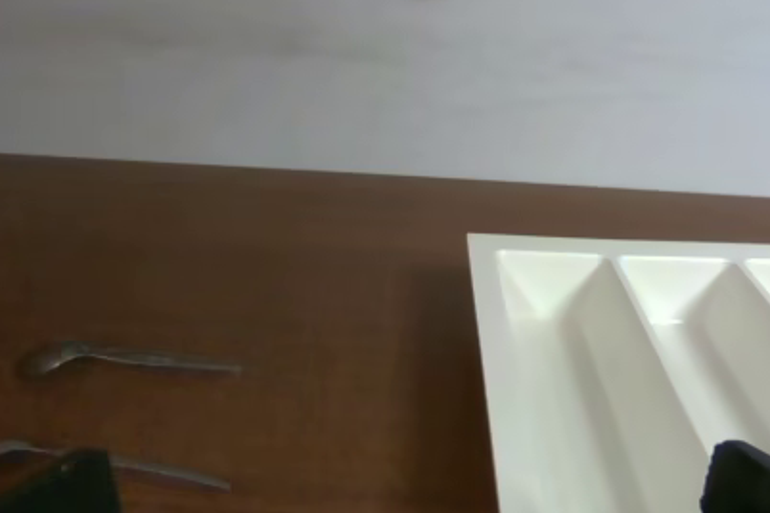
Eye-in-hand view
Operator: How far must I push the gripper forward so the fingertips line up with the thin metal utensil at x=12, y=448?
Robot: approx. 16.4 centimeters
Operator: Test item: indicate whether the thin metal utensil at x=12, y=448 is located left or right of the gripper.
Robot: left
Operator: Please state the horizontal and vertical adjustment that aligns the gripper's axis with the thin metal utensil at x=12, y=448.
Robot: left: 20.3 centimeters / down: 15.0 centimeters
